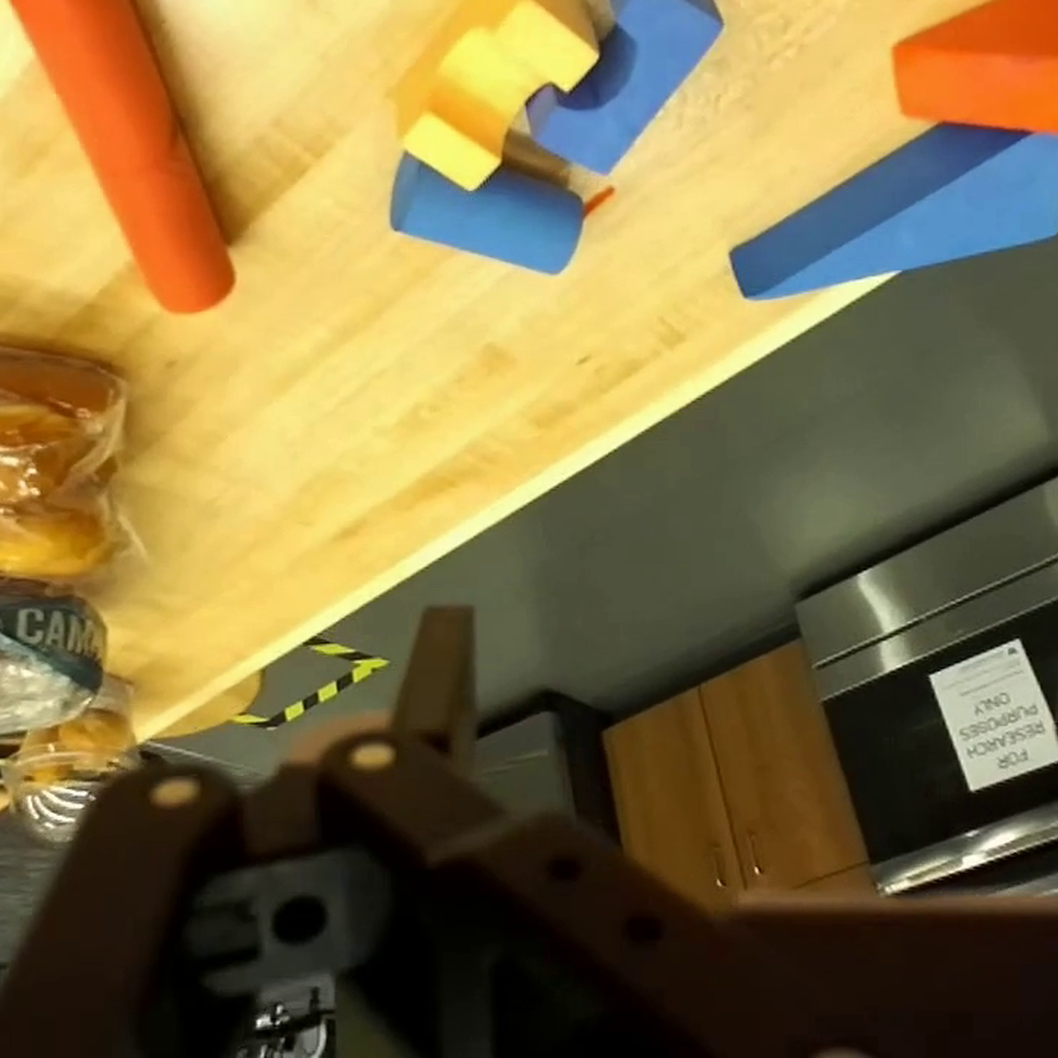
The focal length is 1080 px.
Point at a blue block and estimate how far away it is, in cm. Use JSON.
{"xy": [961, 196], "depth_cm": 47.2}
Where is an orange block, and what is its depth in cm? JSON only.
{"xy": [1007, 68], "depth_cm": 42.4}
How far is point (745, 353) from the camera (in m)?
0.584
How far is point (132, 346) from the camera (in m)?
0.522
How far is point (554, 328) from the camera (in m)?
0.552
